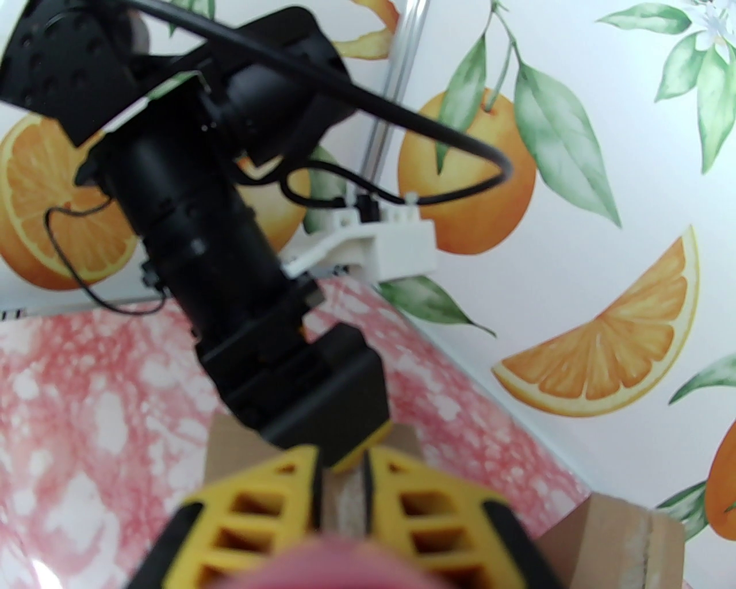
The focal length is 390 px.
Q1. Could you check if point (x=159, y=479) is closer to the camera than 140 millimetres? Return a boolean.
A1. false

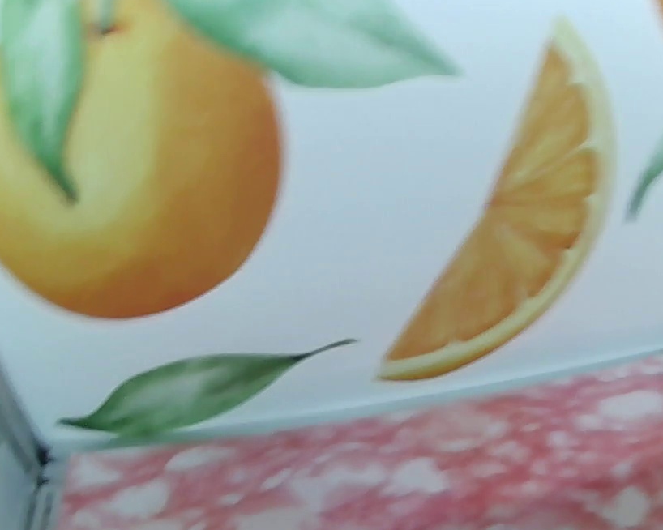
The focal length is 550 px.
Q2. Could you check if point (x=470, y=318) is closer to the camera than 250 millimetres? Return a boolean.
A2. false

